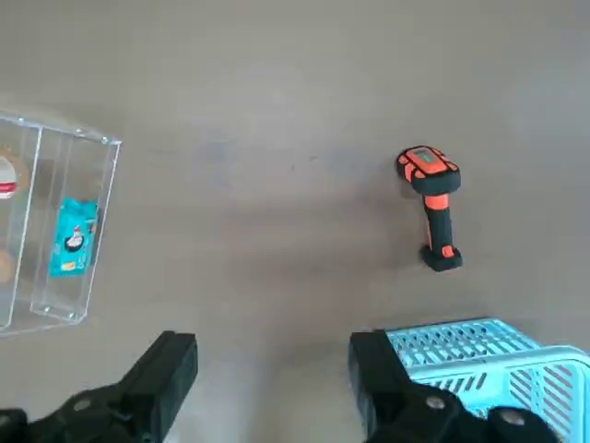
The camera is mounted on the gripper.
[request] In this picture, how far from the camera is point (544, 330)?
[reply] Looks like 26.2 in.
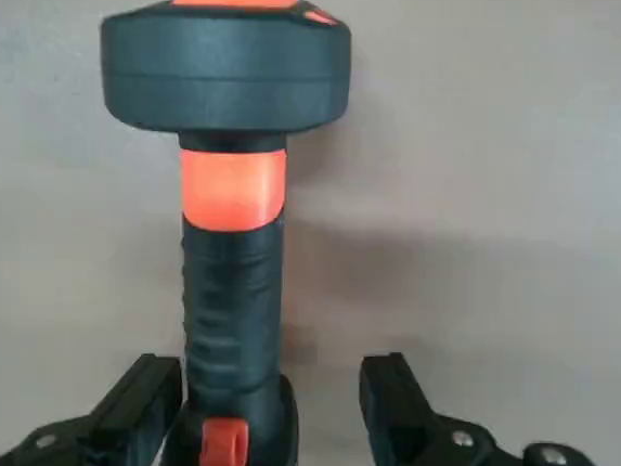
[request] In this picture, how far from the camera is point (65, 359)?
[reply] Looks like 7.8 in.
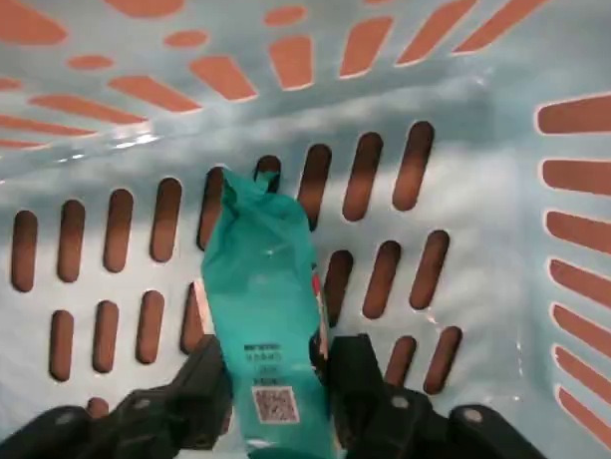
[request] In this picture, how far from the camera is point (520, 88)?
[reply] Looks like 5.5 in.
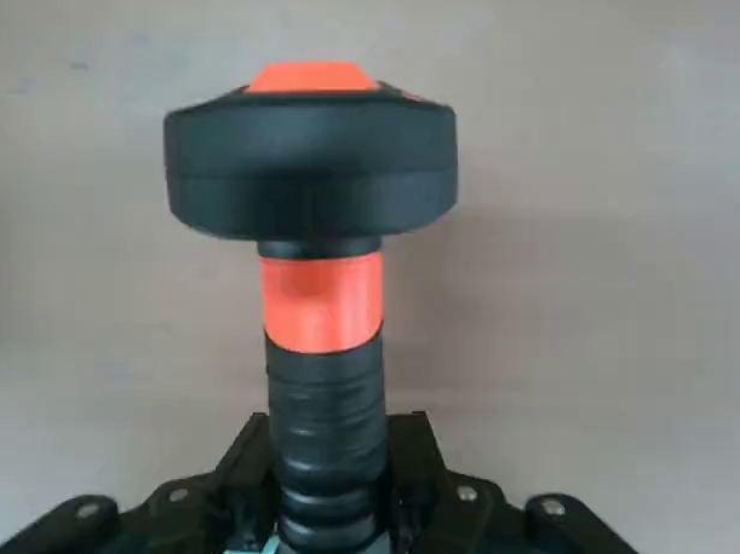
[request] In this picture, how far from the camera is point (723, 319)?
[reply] Looks like 12.2 in.
